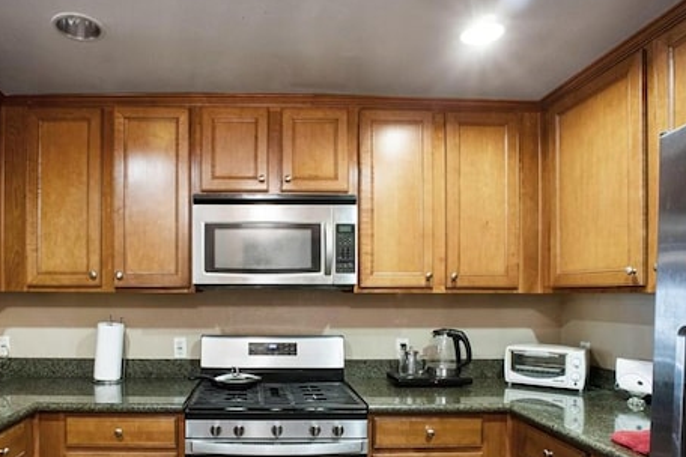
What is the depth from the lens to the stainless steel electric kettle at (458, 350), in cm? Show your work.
Opposite edges: (450, 328), (450, 378)
True size parallel to the image plane ≈ 26.9 cm
Size in pixels = 378 - 328 = 50 px
Focal length ≈ 460 px
Distance from the camera = focal length × true size / size in pixels = 460 × 26.9 / 50 = 247.5 cm
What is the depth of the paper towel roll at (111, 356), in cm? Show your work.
Opposite edges: (111, 320), (107, 383)
True size parallel to the image plane ≈ 32.4 cm
Size in pixels = √((111 - 107)² + (383 - 320)²) = 63 px
Distance from the camera = focal length × true size / size in pixels = 460 × 32.4 / 63 = 236.6 cm
